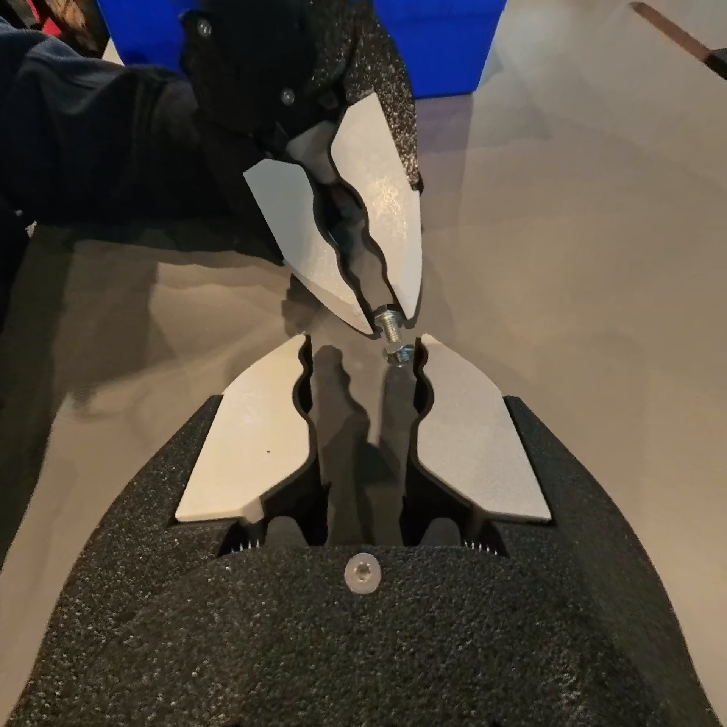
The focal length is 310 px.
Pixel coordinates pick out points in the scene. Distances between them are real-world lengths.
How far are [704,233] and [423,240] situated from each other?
18.3cm

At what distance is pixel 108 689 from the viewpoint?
3.8 centimetres

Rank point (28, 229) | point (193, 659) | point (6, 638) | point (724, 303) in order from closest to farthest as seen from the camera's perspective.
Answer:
point (193, 659) < point (6, 638) < point (724, 303) < point (28, 229)

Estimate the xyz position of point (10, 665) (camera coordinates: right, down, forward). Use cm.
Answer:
(-14.0, 12.0, 12.1)

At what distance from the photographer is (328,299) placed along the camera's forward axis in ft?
0.49

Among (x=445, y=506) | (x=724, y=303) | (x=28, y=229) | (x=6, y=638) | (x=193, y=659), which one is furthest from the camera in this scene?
(x=28, y=229)

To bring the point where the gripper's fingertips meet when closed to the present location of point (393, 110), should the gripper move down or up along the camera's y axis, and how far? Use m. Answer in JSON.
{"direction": "up", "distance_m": 0.093}

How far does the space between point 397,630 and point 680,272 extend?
0.843 ft

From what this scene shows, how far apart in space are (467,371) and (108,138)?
252 mm

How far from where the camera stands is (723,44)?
297mm

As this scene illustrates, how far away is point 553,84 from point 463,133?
113 mm

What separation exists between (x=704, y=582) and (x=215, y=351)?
24.9 centimetres

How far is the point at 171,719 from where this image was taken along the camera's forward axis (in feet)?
0.12

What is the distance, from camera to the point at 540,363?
0.17 metres

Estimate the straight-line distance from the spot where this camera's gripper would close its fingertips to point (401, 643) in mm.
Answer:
112

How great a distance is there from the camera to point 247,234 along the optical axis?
21.6 centimetres

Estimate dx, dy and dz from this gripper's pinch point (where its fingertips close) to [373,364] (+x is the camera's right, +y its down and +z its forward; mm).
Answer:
(6, 11, 28)

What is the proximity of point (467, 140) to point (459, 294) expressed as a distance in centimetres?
15.7

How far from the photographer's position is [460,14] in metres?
0.22

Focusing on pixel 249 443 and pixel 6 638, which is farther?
pixel 6 638

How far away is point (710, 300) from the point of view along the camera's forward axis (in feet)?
0.58

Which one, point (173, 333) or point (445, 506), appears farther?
point (173, 333)

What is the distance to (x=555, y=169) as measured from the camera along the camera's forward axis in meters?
0.23

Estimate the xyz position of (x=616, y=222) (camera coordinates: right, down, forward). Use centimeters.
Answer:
(17.1, -9.5, 20.7)

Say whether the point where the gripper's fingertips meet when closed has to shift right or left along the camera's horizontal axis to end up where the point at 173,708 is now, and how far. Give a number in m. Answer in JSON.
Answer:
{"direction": "left", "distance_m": 0.023}

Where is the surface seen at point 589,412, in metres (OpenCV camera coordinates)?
(0.114, 0.025, 0.154)
